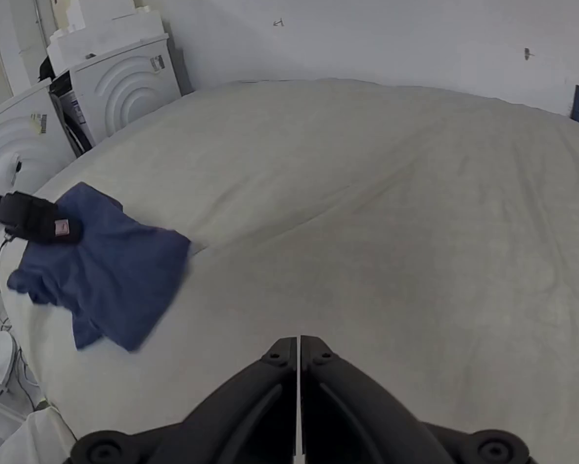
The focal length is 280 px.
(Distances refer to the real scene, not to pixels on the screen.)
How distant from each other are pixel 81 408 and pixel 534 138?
2.879ft

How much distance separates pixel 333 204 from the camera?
358 millimetres

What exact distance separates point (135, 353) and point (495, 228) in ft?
1.408

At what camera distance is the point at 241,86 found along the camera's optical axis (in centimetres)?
105.3

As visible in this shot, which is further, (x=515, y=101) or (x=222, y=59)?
(x=222, y=59)

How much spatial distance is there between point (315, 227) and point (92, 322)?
0.931ft

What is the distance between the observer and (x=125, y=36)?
0.944 metres

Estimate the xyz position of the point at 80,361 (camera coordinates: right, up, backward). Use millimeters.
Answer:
(-235, -146, -232)

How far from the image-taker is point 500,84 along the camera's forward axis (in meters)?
0.708

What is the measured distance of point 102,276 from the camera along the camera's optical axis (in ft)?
0.879

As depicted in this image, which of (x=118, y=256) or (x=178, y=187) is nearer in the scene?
(x=118, y=256)

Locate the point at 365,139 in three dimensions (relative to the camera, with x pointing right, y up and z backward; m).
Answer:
(0.142, 0.173, -0.491)

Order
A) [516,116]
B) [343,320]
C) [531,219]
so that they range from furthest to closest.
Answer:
[516,116] > [531,219] > [343,320]

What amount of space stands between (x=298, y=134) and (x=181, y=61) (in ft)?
4.118

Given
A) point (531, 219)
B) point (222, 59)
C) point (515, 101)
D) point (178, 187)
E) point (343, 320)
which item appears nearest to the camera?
point (343, 320)

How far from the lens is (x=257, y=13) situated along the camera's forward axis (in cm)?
97.0

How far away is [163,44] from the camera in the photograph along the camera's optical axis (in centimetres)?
110.9

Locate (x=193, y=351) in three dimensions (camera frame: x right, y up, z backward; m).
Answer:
(-0.090, -0.111, -0.235)

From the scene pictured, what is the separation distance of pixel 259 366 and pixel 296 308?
171 millimetres

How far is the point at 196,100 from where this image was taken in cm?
98.3

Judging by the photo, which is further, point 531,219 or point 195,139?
point 195,139

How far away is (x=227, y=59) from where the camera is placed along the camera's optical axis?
119.0 centimetres

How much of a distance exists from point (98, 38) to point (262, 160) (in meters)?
1.128
